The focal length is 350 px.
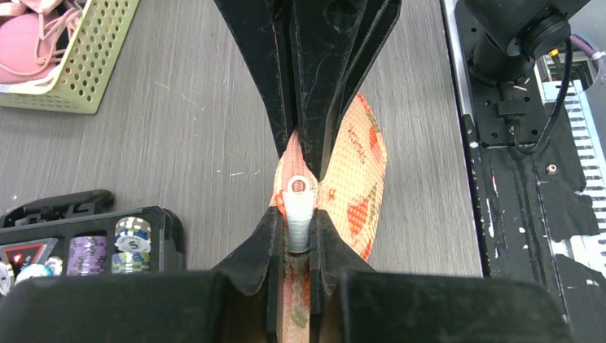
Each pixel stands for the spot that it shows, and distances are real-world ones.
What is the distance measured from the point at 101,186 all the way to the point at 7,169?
0.166m

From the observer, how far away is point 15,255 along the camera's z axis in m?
0.391

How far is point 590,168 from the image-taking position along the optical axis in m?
0.360

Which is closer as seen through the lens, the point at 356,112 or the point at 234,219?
the point at 356,112

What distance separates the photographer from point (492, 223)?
14.28 inches

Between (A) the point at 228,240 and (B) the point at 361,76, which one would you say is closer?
(B) the point at 361,76

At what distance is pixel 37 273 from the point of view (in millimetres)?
377

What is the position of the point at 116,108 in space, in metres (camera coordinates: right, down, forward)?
(-0.269, -0.090, 0.504)

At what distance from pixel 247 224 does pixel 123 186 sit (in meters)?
0.182

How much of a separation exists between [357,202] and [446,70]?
324 millimetres

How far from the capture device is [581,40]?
40.4 cm

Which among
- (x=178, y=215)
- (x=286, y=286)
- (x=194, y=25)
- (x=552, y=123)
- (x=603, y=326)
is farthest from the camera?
(x=194, y=25)

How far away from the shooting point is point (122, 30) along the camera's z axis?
0.534 meters

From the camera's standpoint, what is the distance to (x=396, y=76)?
0.438 meters

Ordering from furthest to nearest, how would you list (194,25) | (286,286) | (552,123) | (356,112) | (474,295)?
1. (194,25)
2. (552,123)
3. (356,112)
4. (286,286)
5. (474,295)

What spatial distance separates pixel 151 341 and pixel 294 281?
10.4 cm

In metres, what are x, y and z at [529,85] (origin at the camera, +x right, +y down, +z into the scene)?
(0.252, -0.095, 0.392)

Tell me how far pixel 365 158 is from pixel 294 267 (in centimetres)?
7.8

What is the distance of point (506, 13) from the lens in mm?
299

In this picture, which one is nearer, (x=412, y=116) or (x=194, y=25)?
(x=412, y=116)

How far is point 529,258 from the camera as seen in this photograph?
34.6 centimetres

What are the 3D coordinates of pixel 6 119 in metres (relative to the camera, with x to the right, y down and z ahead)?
(-0.457, -0.080, 0.536)

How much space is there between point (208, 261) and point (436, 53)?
37.5 cm
